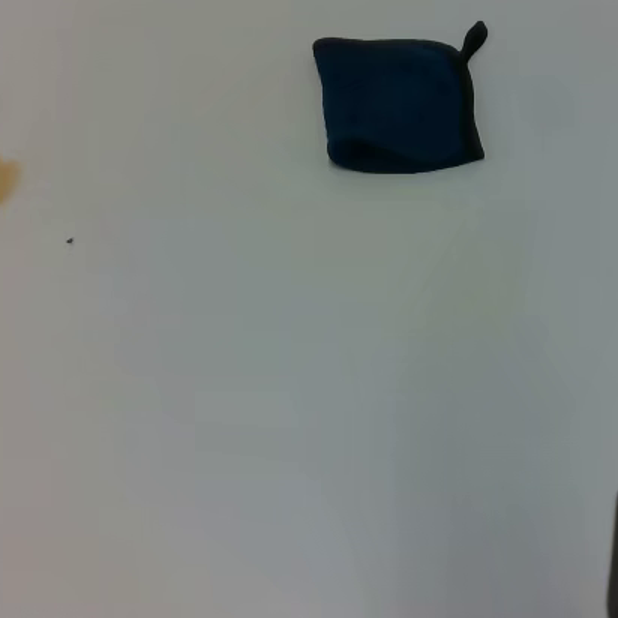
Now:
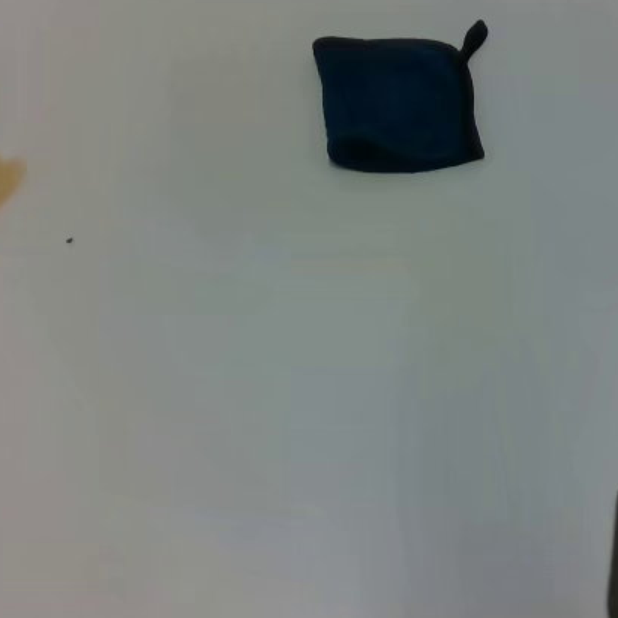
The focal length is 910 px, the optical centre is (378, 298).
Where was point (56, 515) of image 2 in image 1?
[54, 515]
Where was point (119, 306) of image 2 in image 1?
[118, 306]
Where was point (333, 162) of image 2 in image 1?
[333, 163]
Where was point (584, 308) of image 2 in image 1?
[583, 308]
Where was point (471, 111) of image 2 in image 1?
[471, 112]
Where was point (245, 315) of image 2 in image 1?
[244, 315]
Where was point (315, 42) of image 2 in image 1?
[315, 43]
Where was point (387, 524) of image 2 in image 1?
[386, 524]
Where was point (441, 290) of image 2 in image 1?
[441, 290]
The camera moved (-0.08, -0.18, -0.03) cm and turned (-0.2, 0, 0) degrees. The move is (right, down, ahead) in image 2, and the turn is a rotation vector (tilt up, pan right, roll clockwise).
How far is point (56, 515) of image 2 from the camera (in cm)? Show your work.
Match in image 1: (54, 515)
Lens distortion: small
Corrected for the turn = (54, 515) rotated by (0.2, 0, 0) degrees = (54, 512)
Disparity in y = 512 - 515 = -3 px, too small to triangulate
Estimated depth ≈ 48.4 cm
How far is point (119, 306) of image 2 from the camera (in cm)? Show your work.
Match in image 1: (118, 306)
Lens distortion: small
Corrected for the turn = (118, 306) rotated by (0.2, 0, 0) degrees = (118, 303)
Disparity in y = 303 - 306 = -3 px, too small to triangulate
Estimated depth ≈ 55.4 cm
